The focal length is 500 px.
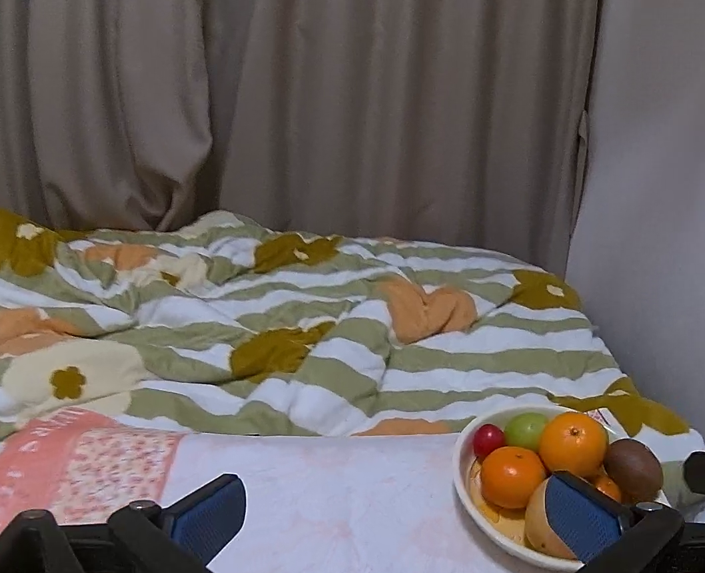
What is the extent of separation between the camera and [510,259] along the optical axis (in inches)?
55.74

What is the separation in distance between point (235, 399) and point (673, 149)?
3.517ft

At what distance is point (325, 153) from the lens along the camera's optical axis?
1.480 m

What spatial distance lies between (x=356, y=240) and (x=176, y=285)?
533mm

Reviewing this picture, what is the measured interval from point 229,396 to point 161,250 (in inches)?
23.21

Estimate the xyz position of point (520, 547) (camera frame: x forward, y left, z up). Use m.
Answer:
(0.316, -0.123, -0.190)

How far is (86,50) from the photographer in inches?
45.99

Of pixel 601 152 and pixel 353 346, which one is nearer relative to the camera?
pixel 353 346

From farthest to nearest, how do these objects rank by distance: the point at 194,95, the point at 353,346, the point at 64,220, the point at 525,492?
1. the point at 64,220
2. the point at 194,95
3. the point at 353,346
4. the point at 525,492

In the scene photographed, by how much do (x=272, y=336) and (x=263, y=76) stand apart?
0.812 meters

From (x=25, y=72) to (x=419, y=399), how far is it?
1.476 m

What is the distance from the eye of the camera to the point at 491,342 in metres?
0.988

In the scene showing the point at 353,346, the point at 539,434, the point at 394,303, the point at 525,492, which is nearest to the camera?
the point at 525,492

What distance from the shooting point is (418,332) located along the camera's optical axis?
3.282 feet

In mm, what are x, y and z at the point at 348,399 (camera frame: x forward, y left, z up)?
(773, 7, -178)

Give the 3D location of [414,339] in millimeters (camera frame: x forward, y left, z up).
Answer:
(993, -123, -105)

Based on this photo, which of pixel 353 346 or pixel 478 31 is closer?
pixel 353 346

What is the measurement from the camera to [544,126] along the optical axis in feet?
4.647

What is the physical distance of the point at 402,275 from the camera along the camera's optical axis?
1.192 m

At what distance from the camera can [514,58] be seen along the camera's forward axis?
1.349 meters

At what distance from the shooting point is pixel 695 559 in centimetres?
7.0

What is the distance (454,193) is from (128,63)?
41.79 inches
